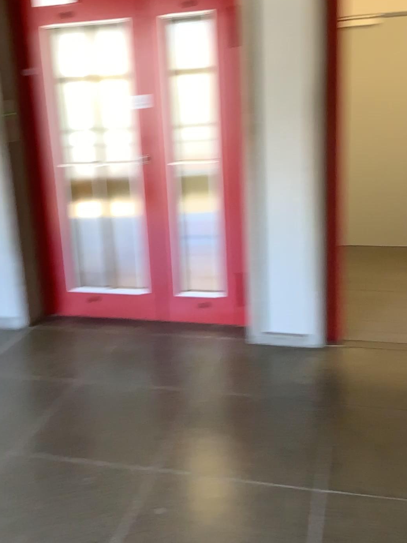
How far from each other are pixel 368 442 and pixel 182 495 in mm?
851

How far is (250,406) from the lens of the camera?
3.11 m

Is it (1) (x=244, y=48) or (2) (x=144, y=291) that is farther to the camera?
(2) (x=144, y=291)

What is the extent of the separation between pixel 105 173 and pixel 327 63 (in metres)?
1.59

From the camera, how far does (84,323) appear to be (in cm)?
434

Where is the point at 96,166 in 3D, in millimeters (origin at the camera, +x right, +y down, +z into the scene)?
(-701, -686, 4087)

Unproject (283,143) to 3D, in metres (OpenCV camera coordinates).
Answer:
(0.44, -0.72, 3.49)

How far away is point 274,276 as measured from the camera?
3734mm

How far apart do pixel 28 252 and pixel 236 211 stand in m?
1.46

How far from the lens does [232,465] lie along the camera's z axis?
2643 millimetres

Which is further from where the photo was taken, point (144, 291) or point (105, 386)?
point (144, 291)

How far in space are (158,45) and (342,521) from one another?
2.77m

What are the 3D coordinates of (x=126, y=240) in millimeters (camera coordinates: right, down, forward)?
(-514, -204, 4181)

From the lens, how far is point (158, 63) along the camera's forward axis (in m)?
3.76

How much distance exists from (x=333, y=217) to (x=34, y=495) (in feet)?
6.89

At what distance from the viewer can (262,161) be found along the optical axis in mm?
3542

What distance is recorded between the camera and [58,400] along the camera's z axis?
3.23m

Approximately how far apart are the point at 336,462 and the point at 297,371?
86 centimetres

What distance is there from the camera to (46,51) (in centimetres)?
393

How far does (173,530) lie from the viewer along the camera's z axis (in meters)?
2.28
